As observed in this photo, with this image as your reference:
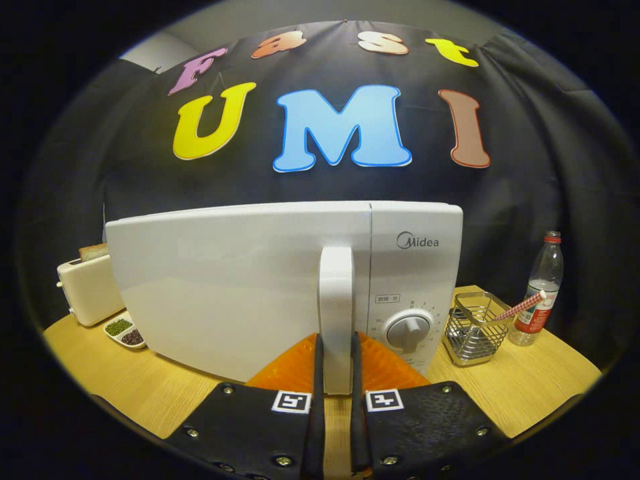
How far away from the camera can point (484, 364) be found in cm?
20.2

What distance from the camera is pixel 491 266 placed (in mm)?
488

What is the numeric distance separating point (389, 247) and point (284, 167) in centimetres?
45.4

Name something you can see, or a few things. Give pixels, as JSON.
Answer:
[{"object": "toaster", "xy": [89, 290]}, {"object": "bottle", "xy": [542, 293]}, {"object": "table", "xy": [125, 387]}]

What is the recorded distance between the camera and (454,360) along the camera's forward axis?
0.218 m

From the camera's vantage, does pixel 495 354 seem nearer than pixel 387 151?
Yes

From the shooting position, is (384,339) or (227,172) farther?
(227,172)

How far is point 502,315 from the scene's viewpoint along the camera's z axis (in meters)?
0.184

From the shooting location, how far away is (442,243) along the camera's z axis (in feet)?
0.440

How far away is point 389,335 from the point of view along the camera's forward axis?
0.147 meters

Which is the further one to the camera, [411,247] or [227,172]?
[227,172]

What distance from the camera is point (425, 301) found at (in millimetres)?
144

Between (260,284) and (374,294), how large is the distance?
82mm

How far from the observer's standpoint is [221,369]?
0.178 m

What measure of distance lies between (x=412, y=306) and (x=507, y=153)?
0.679m

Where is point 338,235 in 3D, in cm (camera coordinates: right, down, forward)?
(1.2, -0.4, 13.9)

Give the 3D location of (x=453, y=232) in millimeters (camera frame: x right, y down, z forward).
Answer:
(93, -7, 132)

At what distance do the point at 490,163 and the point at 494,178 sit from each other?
0.051 meters
